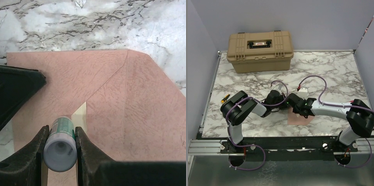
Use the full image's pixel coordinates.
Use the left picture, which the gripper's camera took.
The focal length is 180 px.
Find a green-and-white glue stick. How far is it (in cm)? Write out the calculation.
Position in the image: (60, 150)
Edges: (45, 144), (75, 144)
Size in pixels = 75 − 45 = 30 px
Actual size ≈ 1.8 cm
Depth = focal length × actual size ÷ size in pixels = 180 × 1.8 ÷ 30 = 10.8 cm
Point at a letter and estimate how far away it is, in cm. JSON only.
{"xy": [79, 114], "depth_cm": 17.3}
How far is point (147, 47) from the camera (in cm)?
15.5
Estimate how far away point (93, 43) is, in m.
0.16
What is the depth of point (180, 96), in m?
0.16
